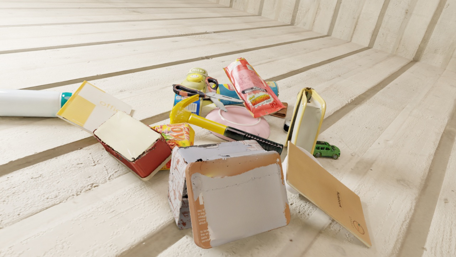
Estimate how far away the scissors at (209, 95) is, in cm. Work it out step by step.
Edge pixels: (173, 84), (243, 101)
Actual size parallel to the image plane ≈ 20.9 cm
Apparent size = √((243 - 173)² + (101 - 84)²) = 72 px
Focal length ≈ 330 px
Depth = focal length × actual size / apparent size = 330 × 20.9 / 72 = 95.8 cm
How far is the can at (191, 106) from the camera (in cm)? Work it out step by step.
Edge pixels: (173, 102), (201, 106)
Actual size parallel to the image plane ≈ 8.4 cm
Apparent size = √((201 - 173)² + (106 - 102)²) = 28 px
Depth = focal length × actual size / apparent size = 330 × 8.4 / 28 = 99.0 cm
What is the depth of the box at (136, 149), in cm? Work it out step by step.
Edge pixels: (106, 120), (162, 166)
Actual size parallel to the image plane ≈ 14.9 cm
Apparent size = √((162 - 106)² + (166 - 120)²) = 72 px
Depth = focal length × actual size / apparent size = 330 × 14.9 / 72 = 68.3 cm
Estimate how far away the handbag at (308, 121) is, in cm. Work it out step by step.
Edge pixels: (314, 89), (299, 147)
Actual size parallel to the image plane ≈ 15.6 cm
Apparent size = √((314 - 299)² + (147 - 89)²) = 60 px
Depth = focal length × actual size / apparent size = 330 × 15.6 / 60 = 85.8 cm
